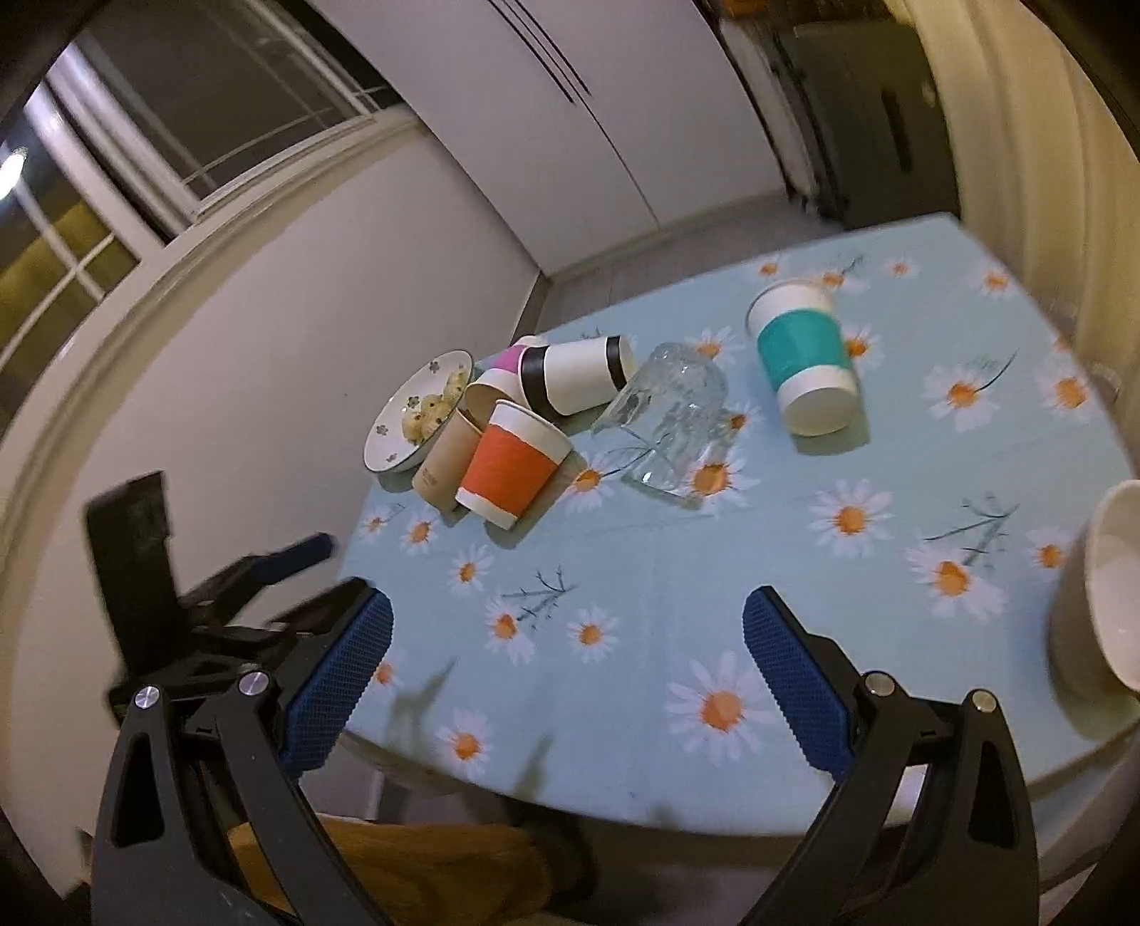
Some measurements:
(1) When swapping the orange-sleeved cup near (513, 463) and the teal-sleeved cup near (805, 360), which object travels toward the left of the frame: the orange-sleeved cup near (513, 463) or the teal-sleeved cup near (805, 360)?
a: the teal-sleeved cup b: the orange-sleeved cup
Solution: a: the teal-sleeved cup
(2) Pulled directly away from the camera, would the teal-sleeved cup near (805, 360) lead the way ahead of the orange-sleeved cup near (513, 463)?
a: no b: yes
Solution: a: no
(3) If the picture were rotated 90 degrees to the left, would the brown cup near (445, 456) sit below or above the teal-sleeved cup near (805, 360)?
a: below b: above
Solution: a: below
